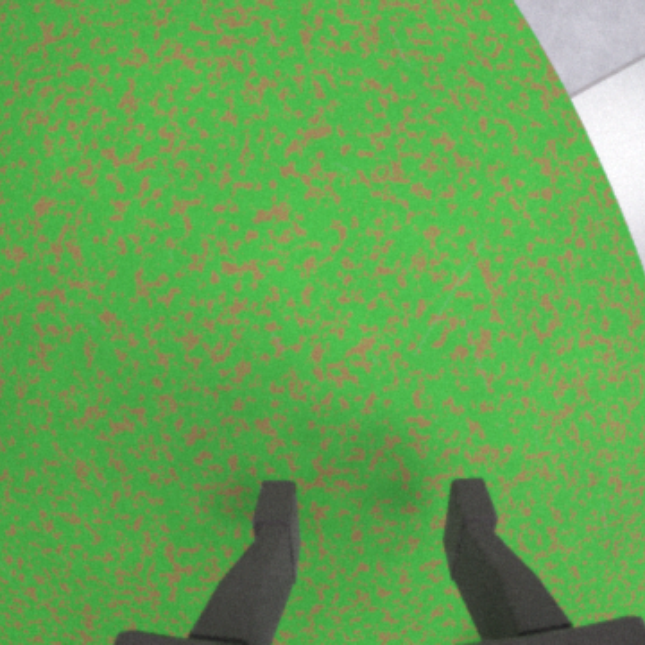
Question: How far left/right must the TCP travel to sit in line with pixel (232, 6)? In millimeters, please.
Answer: left by 43 mm

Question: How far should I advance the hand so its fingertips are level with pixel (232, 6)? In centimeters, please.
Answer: 4.5 cm

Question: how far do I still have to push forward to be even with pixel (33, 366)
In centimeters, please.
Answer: 0.9 cm

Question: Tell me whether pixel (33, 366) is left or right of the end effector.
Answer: left

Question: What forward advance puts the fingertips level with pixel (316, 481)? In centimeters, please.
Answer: 1.1 cm

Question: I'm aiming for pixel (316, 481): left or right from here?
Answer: left

